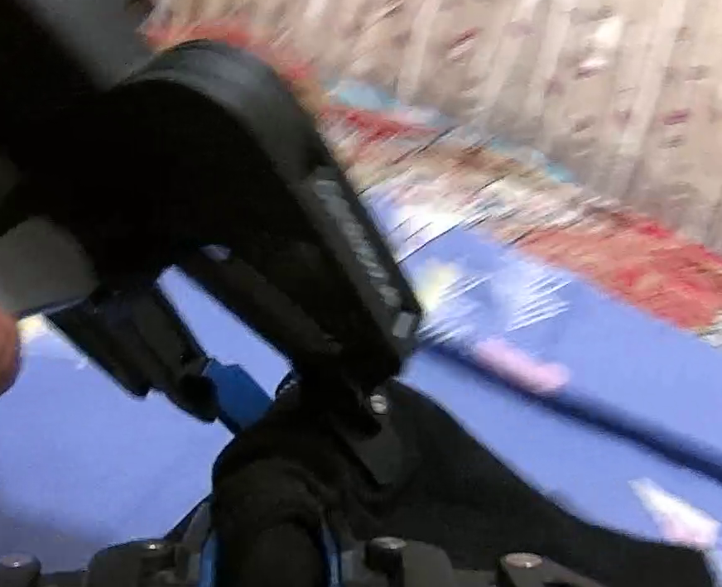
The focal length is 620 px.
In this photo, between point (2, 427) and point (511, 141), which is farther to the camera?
point (511, 141)

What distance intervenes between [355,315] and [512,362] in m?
0.406

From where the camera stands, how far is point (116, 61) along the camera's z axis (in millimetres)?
101

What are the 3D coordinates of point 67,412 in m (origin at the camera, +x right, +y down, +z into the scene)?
(-0.155, 0.061, 0.299)

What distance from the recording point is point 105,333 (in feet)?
0.576

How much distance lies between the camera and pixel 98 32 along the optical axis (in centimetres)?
10.0

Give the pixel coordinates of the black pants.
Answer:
[529, 520]

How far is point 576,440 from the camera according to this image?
1.478ft

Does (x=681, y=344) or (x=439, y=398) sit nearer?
(x=439, y=398)

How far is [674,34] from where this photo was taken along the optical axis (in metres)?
1.047

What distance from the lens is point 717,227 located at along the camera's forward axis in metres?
1.097

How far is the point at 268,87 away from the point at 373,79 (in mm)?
1343

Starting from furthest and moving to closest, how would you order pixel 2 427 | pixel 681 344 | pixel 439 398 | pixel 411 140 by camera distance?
pixel 411 140, pixel 681 344, pixel 439 398, pixel 2 427

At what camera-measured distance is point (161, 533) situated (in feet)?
0.802

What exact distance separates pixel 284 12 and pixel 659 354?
125.3cm

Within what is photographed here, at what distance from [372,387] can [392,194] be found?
560 millimetres

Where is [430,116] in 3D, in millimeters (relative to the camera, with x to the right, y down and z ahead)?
(154, -377, 1281)

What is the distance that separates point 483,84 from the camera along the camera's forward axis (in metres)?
1.255

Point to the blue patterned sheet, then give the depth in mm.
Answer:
[653,404], 479 mm
